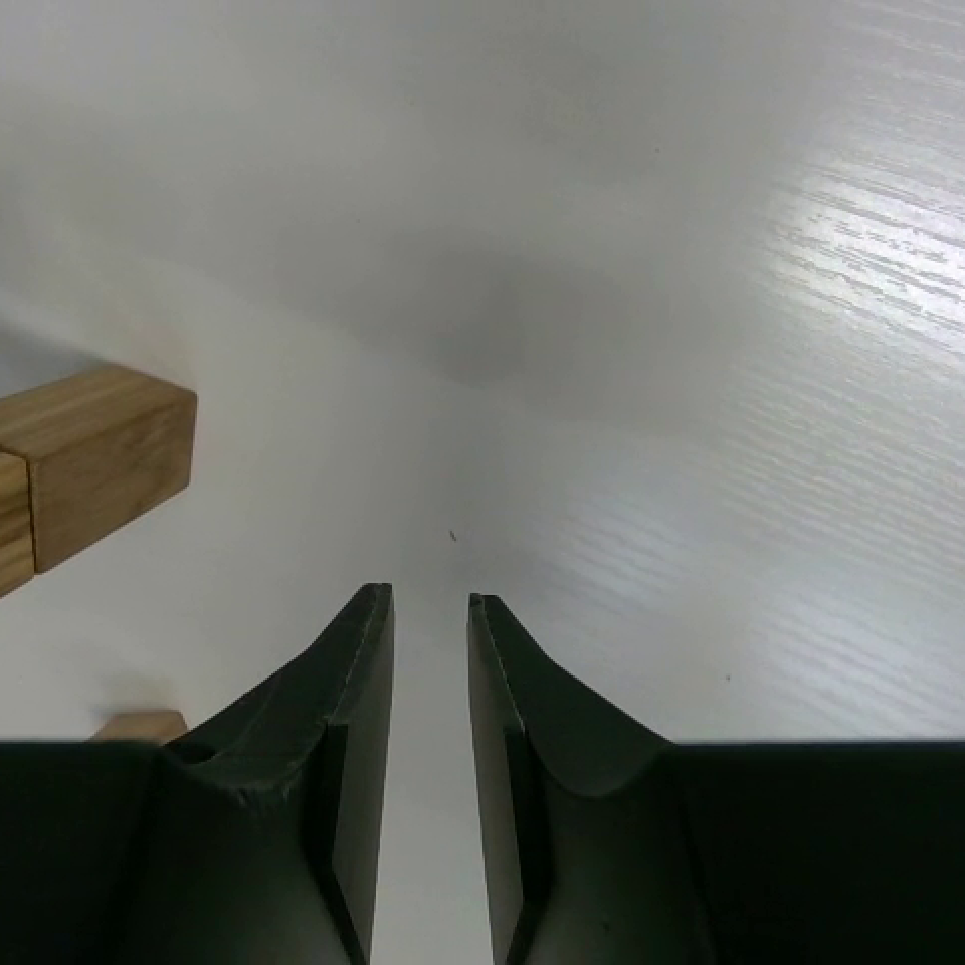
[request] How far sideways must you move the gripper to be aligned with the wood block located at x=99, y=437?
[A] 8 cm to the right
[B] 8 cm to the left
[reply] B
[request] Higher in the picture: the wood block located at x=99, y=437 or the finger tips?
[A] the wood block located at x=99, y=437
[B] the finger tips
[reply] A
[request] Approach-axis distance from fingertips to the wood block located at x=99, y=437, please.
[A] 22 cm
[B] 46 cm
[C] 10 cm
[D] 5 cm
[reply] D
